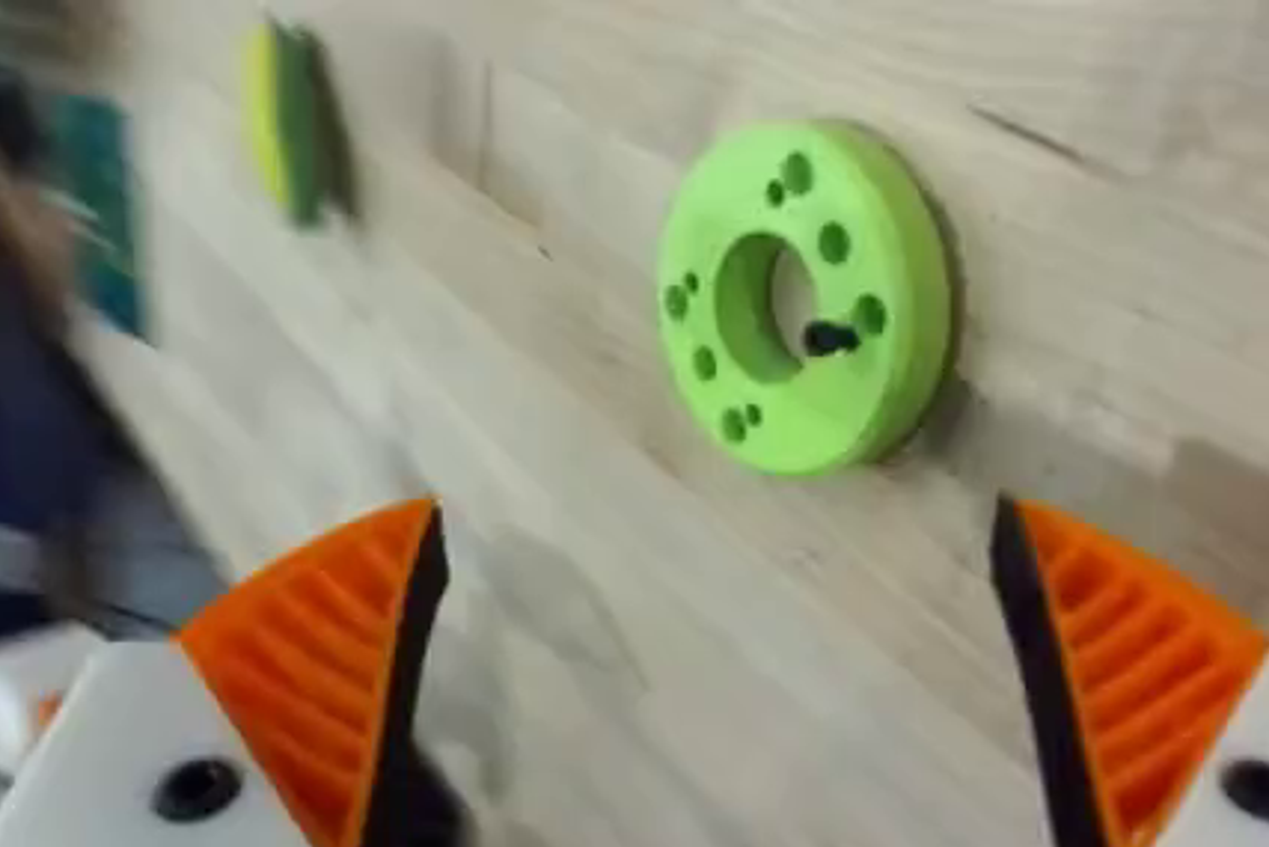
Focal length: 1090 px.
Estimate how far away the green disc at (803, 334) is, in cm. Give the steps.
True size ≈ 8.7 cm
Edges: (803, 123), (803, 474)
Size in the image = 474 − 123 = 351 px
Depth = focal length × true size / size in the image = 1090 × 8.7 / 351 = 27.0 cm
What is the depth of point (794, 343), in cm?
29.8
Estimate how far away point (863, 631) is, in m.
0.305
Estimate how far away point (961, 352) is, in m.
0.265
